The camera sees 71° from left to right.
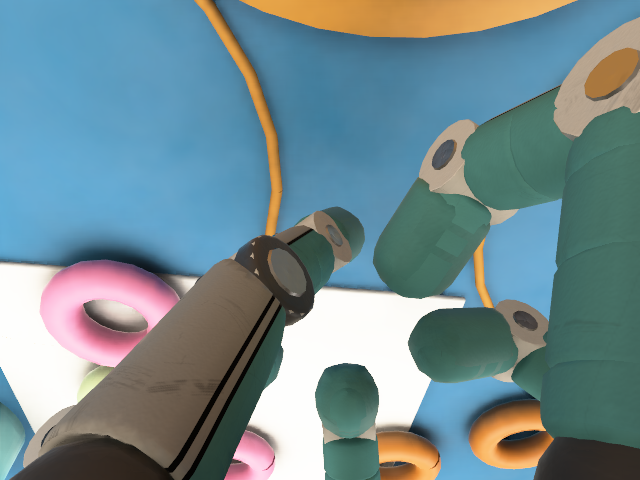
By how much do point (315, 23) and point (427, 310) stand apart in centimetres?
13.2

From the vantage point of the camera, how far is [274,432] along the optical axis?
0.865ft

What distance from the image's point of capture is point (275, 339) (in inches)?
2.83

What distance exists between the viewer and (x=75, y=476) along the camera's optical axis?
40mm

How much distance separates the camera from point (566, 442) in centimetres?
4.3

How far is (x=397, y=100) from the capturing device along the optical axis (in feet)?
0.48

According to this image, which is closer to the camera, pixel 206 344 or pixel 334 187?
pixel 206 344

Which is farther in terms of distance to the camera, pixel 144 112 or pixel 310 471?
pixel 310 471

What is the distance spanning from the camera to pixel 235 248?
18.3 cm

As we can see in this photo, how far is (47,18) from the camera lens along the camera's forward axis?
0.13 m

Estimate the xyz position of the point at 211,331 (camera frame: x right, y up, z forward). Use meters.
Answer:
(-0.015, -0.013, 0.062)

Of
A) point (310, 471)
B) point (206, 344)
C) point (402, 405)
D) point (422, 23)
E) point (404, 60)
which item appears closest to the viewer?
point (206, 344)

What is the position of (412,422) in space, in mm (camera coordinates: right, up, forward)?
(55, -108, 264)

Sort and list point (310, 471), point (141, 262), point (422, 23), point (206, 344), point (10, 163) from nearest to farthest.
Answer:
point (206, 344) → point (422, 23) → point (10, 163) → point (141, 262) → point (310, 471)

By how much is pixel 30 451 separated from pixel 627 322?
0.13 meters

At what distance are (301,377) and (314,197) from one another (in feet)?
0.35

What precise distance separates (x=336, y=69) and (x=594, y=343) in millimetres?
117

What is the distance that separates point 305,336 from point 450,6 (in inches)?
5.88

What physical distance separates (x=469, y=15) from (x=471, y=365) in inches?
3.52

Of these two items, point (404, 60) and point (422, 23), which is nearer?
point (422, 23)

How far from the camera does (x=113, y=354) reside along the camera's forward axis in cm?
19.6

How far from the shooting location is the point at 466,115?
149mm

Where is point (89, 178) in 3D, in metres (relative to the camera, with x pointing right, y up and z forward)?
(-0.084, 0.022, 0.163)
